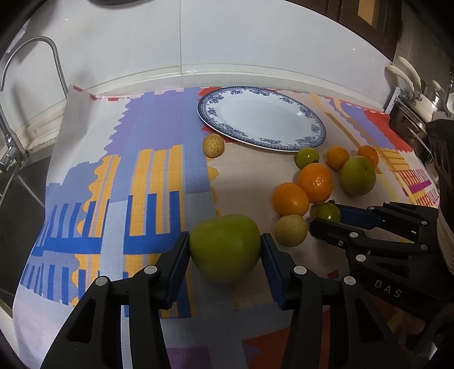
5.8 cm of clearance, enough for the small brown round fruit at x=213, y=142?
yep

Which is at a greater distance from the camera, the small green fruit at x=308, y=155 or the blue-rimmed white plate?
the blue-rimmed white plate

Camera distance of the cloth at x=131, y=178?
17.8 cm

